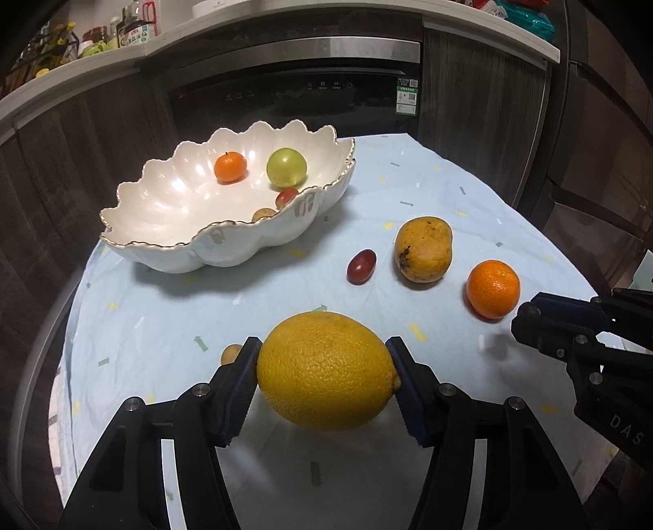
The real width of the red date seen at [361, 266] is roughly 1.9cm.
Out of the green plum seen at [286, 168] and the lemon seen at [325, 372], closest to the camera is the lemon.
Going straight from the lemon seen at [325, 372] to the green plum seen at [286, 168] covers 23.9cm.
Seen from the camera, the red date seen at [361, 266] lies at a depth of 18.9cm.
